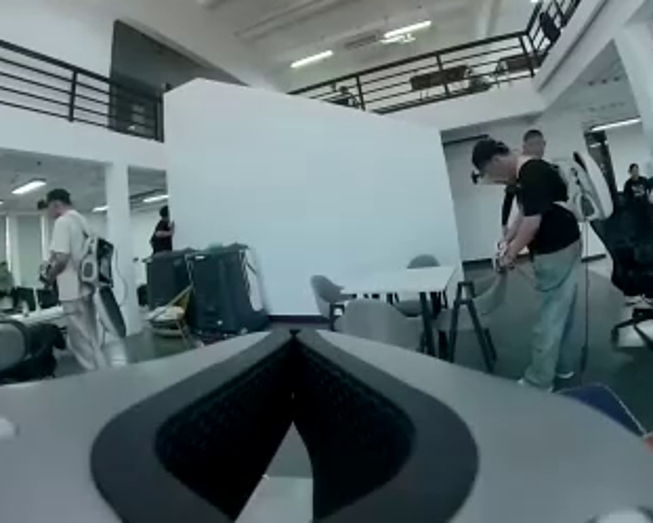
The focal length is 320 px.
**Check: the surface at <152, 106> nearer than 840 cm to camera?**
Yes

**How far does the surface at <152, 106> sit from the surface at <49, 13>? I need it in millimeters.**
Close to 2109 mm.

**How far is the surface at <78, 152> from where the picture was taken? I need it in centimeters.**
It's about 299.3 cm away.

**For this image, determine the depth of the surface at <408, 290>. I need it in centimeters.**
Its depth is about 199.9 cm.

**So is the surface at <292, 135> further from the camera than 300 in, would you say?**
No

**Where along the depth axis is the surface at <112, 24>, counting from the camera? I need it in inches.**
123.3 in.

